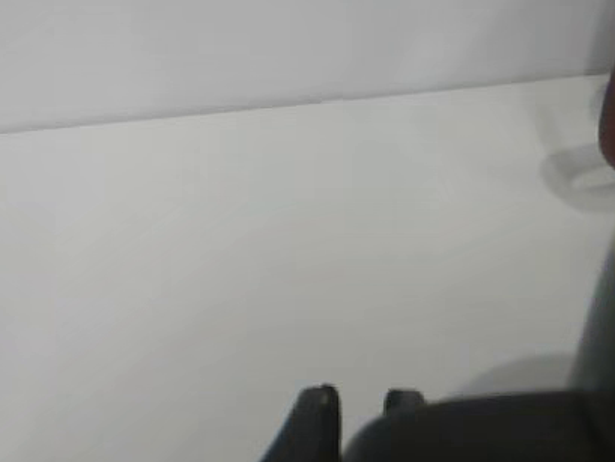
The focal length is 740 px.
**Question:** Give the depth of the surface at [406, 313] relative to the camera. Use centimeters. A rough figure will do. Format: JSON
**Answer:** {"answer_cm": 20}

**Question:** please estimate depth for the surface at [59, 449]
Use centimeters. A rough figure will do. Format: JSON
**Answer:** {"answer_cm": 18}

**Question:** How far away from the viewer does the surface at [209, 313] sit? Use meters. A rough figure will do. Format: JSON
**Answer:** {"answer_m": 0.21}

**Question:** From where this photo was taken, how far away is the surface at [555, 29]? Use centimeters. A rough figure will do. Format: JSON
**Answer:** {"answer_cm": 30}

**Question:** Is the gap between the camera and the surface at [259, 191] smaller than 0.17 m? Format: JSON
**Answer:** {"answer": false}

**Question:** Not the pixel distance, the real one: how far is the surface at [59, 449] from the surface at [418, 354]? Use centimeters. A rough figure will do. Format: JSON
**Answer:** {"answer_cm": 9}

